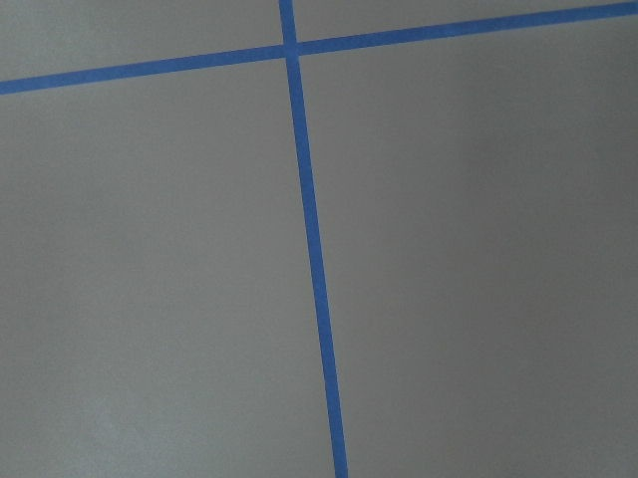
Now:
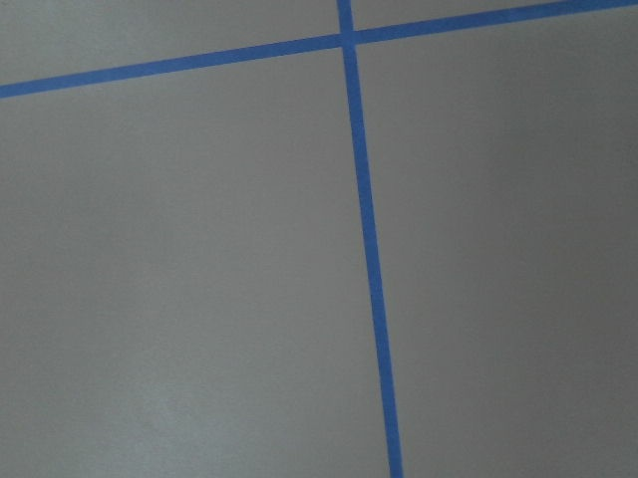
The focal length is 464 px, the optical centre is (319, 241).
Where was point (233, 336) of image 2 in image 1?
[178, 345]
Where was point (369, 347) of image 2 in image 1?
[314, 353]
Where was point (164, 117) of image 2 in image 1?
[106, 124]
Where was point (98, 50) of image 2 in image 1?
[37, 56]
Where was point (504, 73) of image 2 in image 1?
[441, 86]
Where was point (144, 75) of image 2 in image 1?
[85, 81]
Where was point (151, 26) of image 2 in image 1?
[92, 33]
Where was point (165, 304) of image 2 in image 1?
[108, 314]
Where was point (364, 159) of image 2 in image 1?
[307, 168]
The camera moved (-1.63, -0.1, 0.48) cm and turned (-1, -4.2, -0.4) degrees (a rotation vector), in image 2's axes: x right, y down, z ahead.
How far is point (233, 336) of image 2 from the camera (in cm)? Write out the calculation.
Match in image 1: (178, 345)
Lens distortion: small
Corrected for the turn = (178, 345) rotated by (1, 4.2, 0.4) degrees = (214, 334)
Parallax in x = 214 - 233 = -19 px
Pixels from centre = 214 - 319 = -105 px
Depth = (focal length * move right - pixels from centre * move ahead) / parallax = (464 * (-1.63) - (-105) * 0.48) / (-19) = (-756.32 - (-50.4)) / (-19) = -705.92 / (-19) = 37.2 cm
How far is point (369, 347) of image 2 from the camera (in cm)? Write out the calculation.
Match in image 1: (314, 353)
Lens distortion: small
Corrected for the turn = (314, 353) rotated by (1, 4.2, 0.4) degrees = (347, 345)
Parallax in x = 347 - 369 = -22 px
Pixels from centre = 347 - 319 = 28 px
Depth = (focal length * move right - pixels from centre * move ahead) / parallax = (464 * (-1.63) - 28 * 0.48) / (-22) = (-756.32 - 13.44) / (-22) = -769.76 / (-22) = 35.0 cm
